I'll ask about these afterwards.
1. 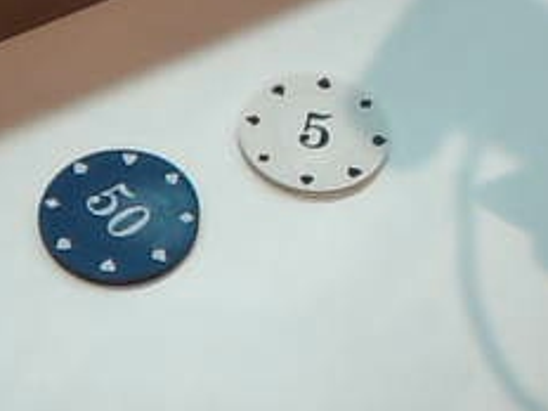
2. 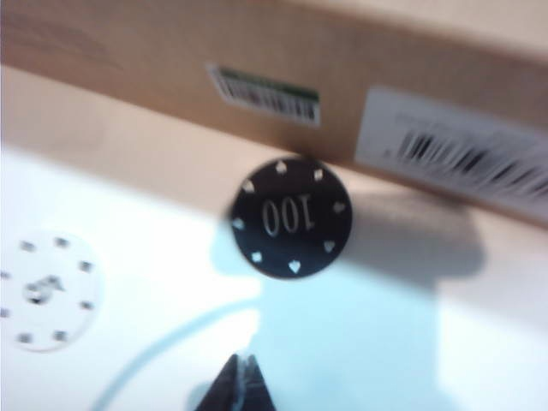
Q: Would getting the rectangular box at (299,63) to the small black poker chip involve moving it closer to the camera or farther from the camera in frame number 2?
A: Farther
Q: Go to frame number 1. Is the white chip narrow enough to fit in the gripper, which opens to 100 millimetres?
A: Yes
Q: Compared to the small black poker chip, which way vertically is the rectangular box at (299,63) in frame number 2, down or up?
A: Up
